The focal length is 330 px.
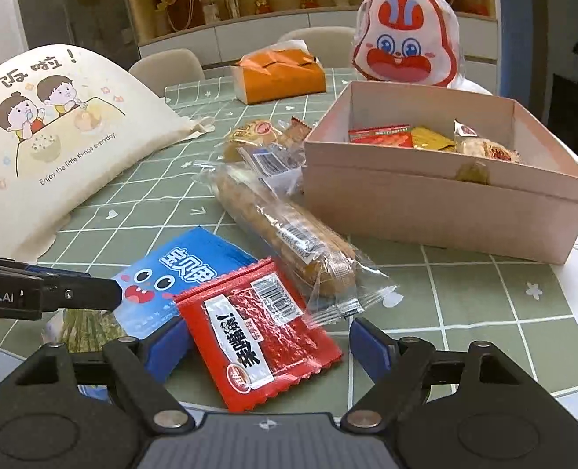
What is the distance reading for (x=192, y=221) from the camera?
269mm

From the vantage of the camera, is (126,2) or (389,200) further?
(126,2)

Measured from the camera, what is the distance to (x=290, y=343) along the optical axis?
15.4cm

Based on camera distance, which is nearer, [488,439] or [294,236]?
[488,439]

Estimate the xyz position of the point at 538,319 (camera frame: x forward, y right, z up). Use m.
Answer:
(0.151, 0.152, -0.049)

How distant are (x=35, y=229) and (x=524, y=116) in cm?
51.8

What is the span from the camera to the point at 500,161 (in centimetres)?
16.3

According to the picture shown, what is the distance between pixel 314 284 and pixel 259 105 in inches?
17.82

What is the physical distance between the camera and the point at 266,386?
0.139 m

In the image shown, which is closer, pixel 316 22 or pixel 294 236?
pixel 294 236

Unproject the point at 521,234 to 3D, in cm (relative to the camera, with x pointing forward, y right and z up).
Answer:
(18.1, 15.6, 0.1)

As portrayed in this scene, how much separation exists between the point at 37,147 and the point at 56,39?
1824 mm

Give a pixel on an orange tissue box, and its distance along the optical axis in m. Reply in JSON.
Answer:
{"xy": [282, 75], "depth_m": 0.535}

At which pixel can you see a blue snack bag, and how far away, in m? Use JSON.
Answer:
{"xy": [181, 274], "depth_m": 0.196}

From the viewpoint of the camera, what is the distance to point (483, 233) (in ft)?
0.628

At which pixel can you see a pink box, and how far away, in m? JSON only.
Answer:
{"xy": [439, 206], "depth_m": 0.193}

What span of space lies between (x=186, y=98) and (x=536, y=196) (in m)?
0.709

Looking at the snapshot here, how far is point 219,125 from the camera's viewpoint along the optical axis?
0.477m

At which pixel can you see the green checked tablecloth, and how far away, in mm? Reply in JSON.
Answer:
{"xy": [461, 299], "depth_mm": 174}

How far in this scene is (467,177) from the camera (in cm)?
17.6

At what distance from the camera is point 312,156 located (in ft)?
0.668

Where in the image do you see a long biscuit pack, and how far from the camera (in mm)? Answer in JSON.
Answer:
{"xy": [285, 234], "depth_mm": 195}

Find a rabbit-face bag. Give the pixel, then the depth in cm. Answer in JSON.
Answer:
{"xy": [405, 45], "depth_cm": 49.1}
